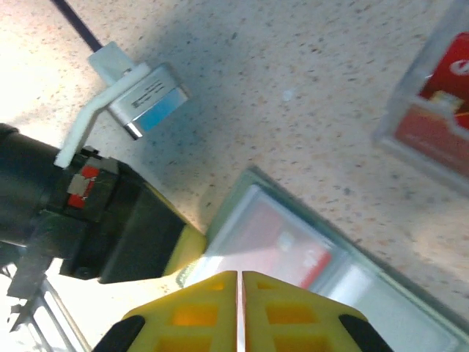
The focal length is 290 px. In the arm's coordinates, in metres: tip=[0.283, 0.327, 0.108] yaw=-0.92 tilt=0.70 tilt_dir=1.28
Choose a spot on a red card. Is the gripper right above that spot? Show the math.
Red card: pixel (282, 238)
Where the gripper would land: (303, 248)
Gap right in the picture ≈ -0.012 m
Gap up in the picture ≈ 0.005 m
Picture right, in the arm's axes = (cos(yaw), sin(yaw)) = (cos(-0.92), sin(-0.92)) = (0.606, -0.796)
Picture up, in the arm's axes = (-sin(yaw), cos(yaw)) = (0.796, 0.606)
Move = gap right × picture right + gap up × picture up = -0.012 × (0.606, -0.796) + 0.005 × (0.796, 0.606) = (-0.003, 0.013) m
Goal = tip + move = (0.283, 0.327) + (-0.003, 0.013) = (0.280, 0.340) m
Distance to move = √((-0.003)² + 0.013²) = 0.013 m
Lined up (within 0.02 m)? 0.013 < 0.02, so yes
